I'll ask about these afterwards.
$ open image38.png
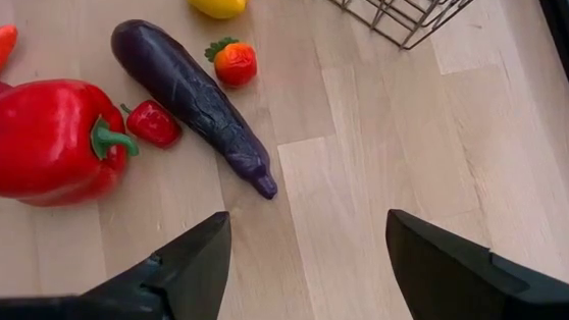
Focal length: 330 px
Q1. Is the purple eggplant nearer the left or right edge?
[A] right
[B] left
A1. B

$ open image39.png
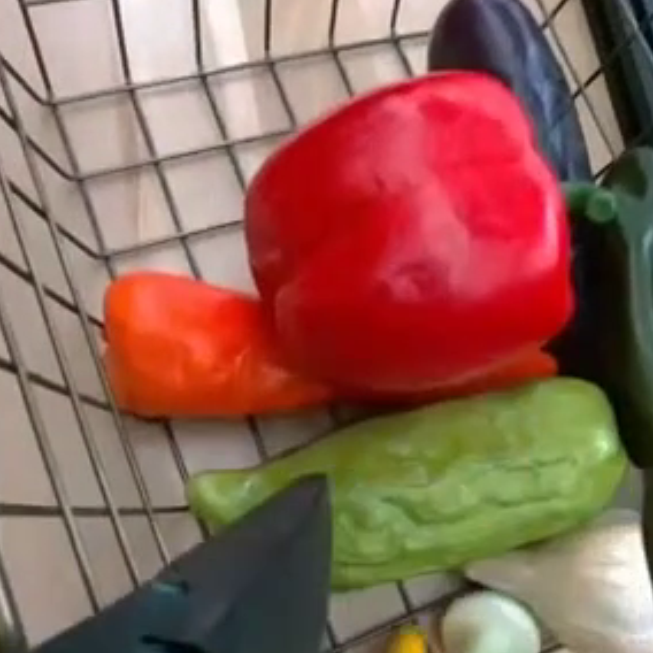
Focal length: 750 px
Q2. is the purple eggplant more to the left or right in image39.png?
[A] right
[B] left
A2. A

